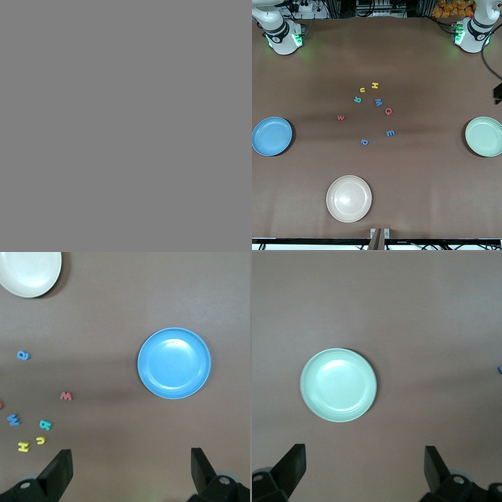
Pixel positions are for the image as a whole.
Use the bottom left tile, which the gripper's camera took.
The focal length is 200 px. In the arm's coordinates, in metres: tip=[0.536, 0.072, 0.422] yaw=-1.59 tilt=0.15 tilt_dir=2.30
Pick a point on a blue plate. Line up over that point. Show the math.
Blue plate: pixel (174, 363)
Spot straight below the gripper: (156, 367)
Gap right in the image ≈ 0.051 m
Gap up in the image ≈ 0.010 m
Image right, in the arm's axes = (cos(yaw), sin(yaw)) = (cos(-1.59), sin(-1.59)) = (-0.019, -1.000)
Image up, in the arm's axes = (-sin(yaw), cos(yaw)) = (1.000, -0.019)
Move = gap right × image right + gap up × image up = 0.051 × (-0.019, -1.000) + 0.010 × (1.000, -0.019) = (0.009, -0.051) m
New position = tip + move = (0.536, 0.072) + (0.009, -0.051) = (0.545, 0.021) m
Distance to move = √(0.009² + (-0.051)²) = 0.052 m
Already lined up (within 0.02 m)? 0.052 ≥ 0.02, so no
